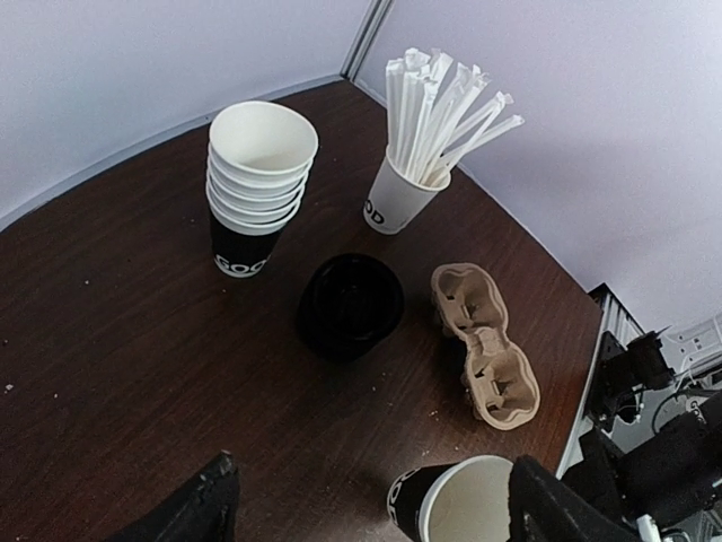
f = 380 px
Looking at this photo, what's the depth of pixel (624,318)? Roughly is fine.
27 in
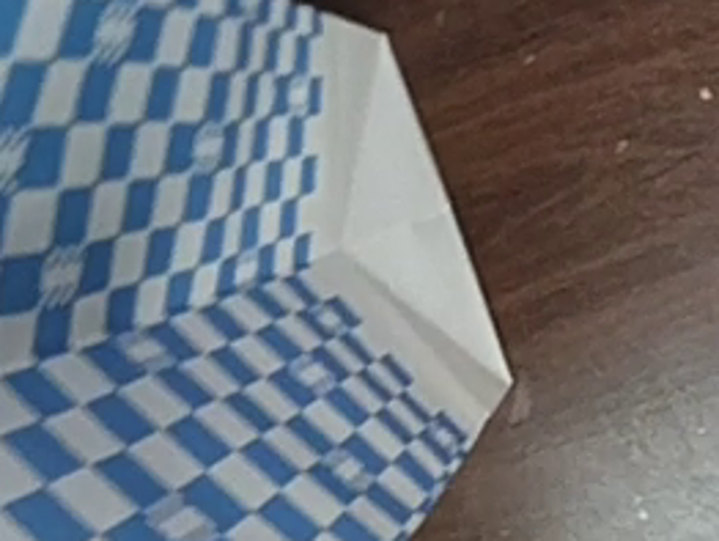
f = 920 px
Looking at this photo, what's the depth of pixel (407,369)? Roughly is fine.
11 in
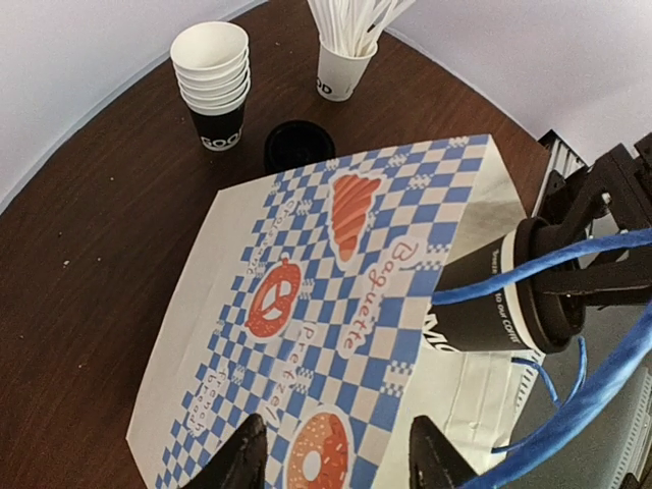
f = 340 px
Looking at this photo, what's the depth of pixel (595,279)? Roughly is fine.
5 in
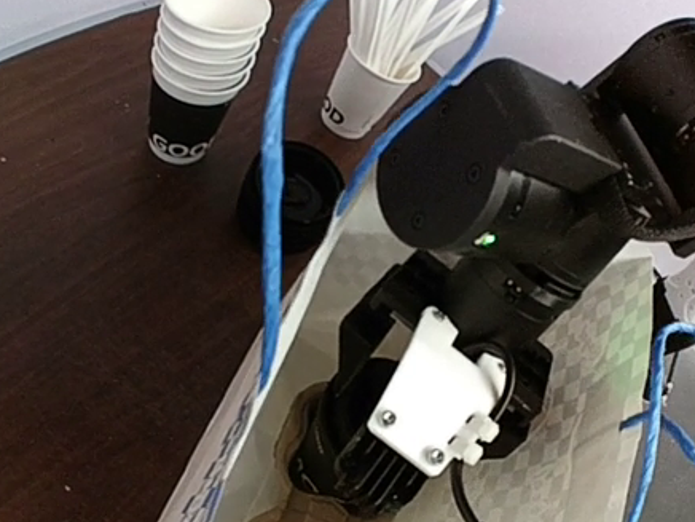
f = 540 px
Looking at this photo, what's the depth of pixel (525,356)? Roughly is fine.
10 in
